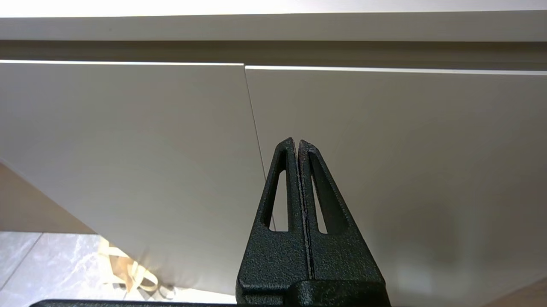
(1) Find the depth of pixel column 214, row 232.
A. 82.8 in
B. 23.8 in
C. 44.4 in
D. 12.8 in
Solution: B
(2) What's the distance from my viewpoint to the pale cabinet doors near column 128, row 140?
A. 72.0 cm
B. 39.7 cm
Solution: B
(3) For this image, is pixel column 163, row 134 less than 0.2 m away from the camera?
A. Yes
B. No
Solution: B
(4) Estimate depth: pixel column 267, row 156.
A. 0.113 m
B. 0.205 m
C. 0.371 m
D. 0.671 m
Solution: C
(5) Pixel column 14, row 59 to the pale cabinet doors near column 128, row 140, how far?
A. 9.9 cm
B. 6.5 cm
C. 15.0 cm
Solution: C
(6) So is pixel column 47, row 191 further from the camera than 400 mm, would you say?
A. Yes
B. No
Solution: A
